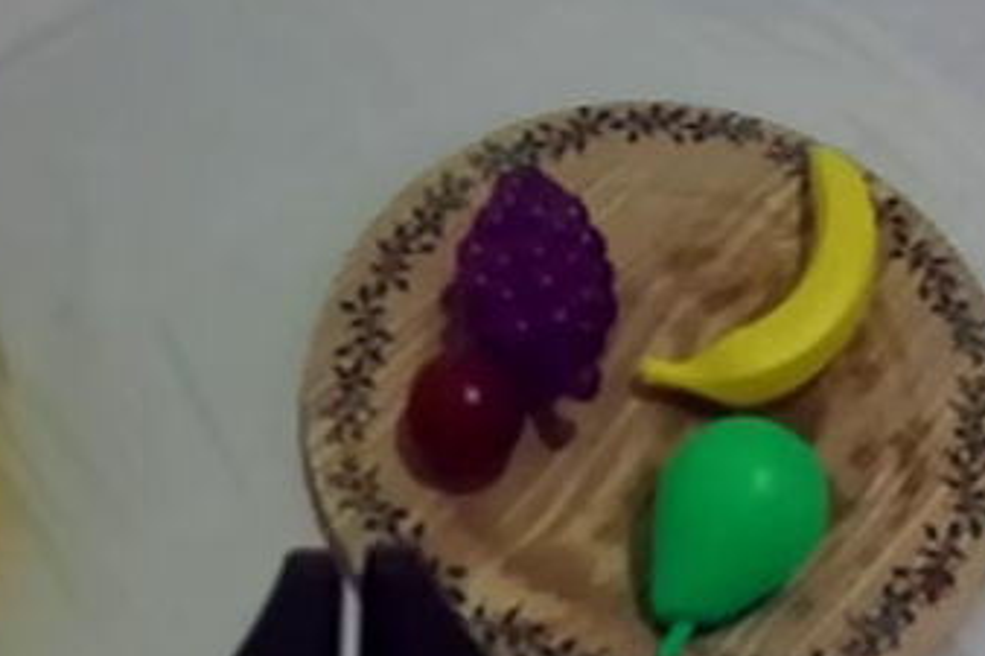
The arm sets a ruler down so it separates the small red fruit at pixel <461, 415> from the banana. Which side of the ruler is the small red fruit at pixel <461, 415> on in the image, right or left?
left
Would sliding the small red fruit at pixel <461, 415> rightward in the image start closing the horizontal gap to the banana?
yes
